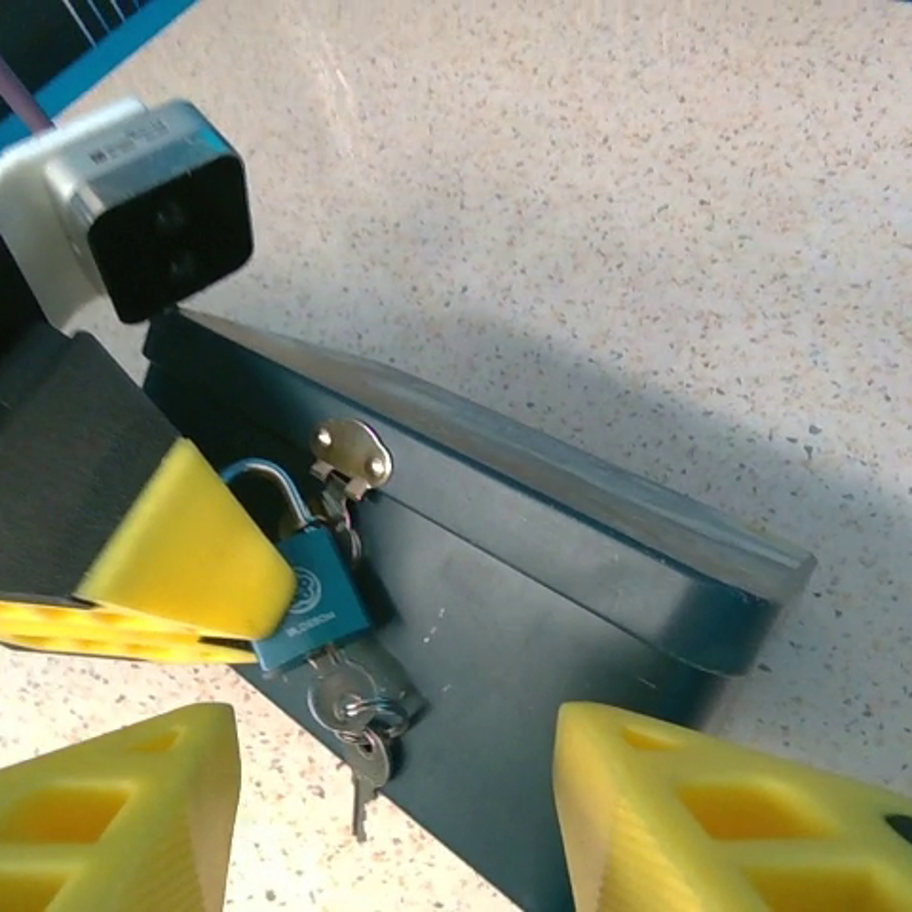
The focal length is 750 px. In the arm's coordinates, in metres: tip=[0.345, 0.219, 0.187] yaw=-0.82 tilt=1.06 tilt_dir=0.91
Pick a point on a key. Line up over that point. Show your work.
Key: at (371, 751)
Spot straight below the gripper: (483, 811)
Gap right in the image ≈ -0.022 m
Gap up in the image ≈ 0.012 m
Image right, in the arm's axes = (cos(yaw), sin(yaw)) = (cos(-0.82), sin(-0.82)) = (0.682, -0.731)
Image up, in the arm's axes = (-sin(yaw), cos(yaw)) = (0.731, 0.682)
Move = gap right * image right + gap up * image up = -0.022 * (0.682, -0.731) + 0.012 * (0.731, 0.682) = (-0.006, 0.024) m
New position = tip + move = (0.345, 0.219) + (-0.006, 0.024) = (0.339, 0.243) m
Length of the move = sqrt((-0.006)^2 + 0.024^2) = 0.025 m
Lined up to begin with (within 0.02 m)? 0.025 >= 0.02, so no
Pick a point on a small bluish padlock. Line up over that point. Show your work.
Small bluish padlock: at (325, 616)
Spot straight below the gripper: (483, 811)
Gap right in the image ≈ -0.025 m
Gap up in the image ≈ 0.035 m
Image right, in the arm's axes = (cos(yaw), sin(yaw)) = (cos(-0.82), sin(-0.82)) = (0.682, -0.731)
Image up, in the arm's axes = (-sin(yaw), cos(yaw)) = (0.731, 0.682)
Move = gap right * image right + gap up * image up = -0.025 * (0.682, -0.731) + 0.035 * (0.731, 0.682) = (0.009, 0.042) m
New position = tip + move = (0.345, 0.219) + (0.009, 0.042) = (0.354, 0.261) m
Length of the move = sqrt(0.009^2 + 0.042^2) = 0.043 m
Lined up to begin with (within 0.02 m)? 0.043 >= 0.02, so no
